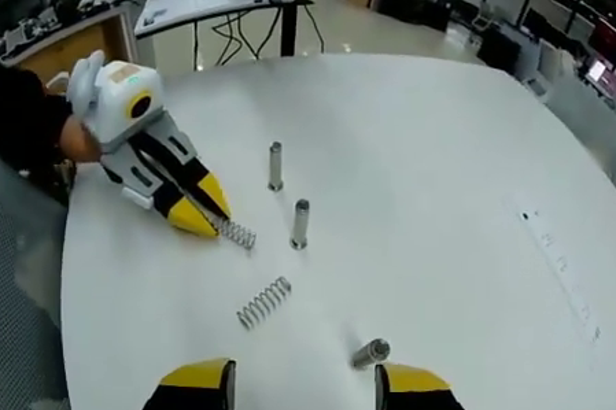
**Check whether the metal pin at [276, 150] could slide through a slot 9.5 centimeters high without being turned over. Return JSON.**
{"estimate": true}

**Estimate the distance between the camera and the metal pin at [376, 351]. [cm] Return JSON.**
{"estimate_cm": 17.4}

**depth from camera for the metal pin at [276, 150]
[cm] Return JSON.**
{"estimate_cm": 26.4}

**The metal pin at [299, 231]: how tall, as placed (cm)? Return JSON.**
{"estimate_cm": 5.8}

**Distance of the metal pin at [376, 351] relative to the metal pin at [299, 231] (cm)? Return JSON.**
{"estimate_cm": 12.3}

